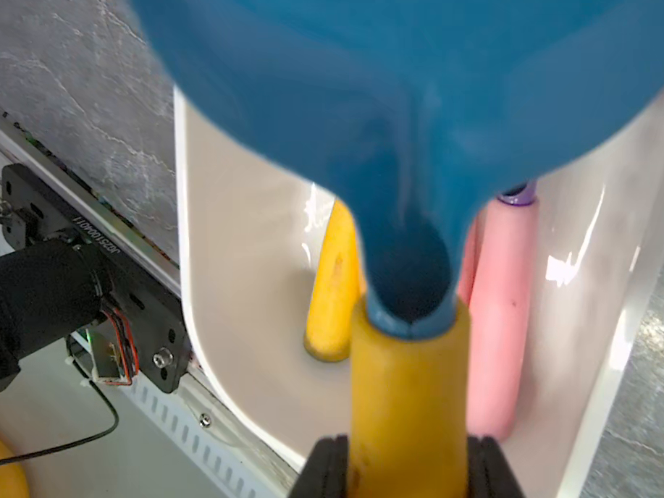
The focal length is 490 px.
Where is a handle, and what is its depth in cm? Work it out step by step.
Pixel: (407, 454)
Edges: (347, 470), (467, 472)
Apparent size = √((467 - 347)² + (472 - 470)²) = 120 px
Real size ≈ 1.8 cm
Distance from the camera = focal length × real size / apparent size = 490 × 1.8 / 120 = 7.3 cm
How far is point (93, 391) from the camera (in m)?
0.401
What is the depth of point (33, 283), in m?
0.307
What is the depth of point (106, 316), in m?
0.339
